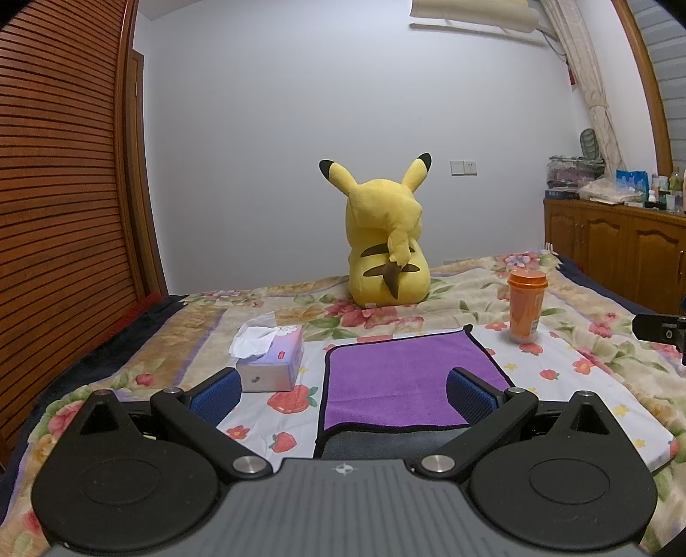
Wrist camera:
From the camera's point of view, is point (165, 367) or point (365, 441) farther away?

point (165, 367)

Taking depth into account, what's the distance between point (407, 424) and point (239, 173)?

~1.75 m

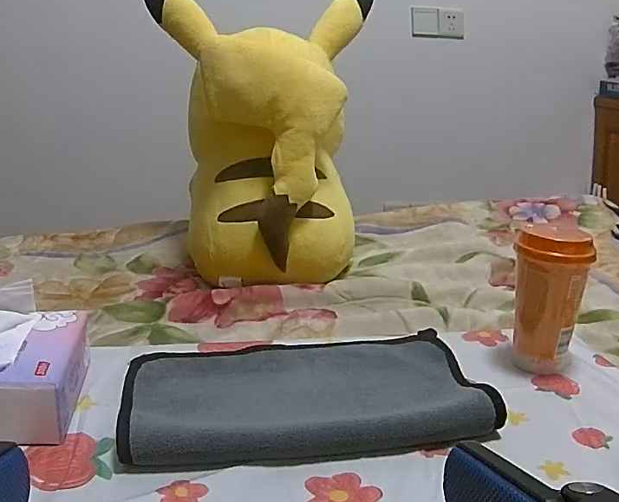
From the camera's point of view, is point (463, 473) or point (128, 16) farther away?

point (128, 16)

Taking depth into account, what's the distance between point (426, 26) and point (322, 485)?

~1.70 m

